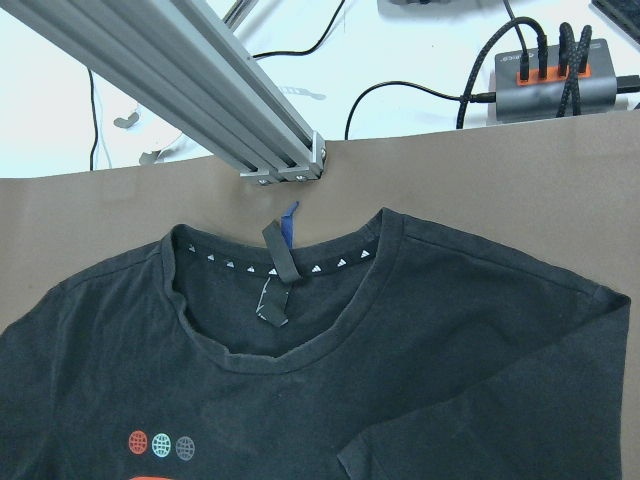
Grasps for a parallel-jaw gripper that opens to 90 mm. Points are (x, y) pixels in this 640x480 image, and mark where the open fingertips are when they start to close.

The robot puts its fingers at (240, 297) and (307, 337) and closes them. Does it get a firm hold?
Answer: Yes

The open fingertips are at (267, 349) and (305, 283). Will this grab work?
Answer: No

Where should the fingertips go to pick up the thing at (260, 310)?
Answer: [[249, 296], [295, 330]]

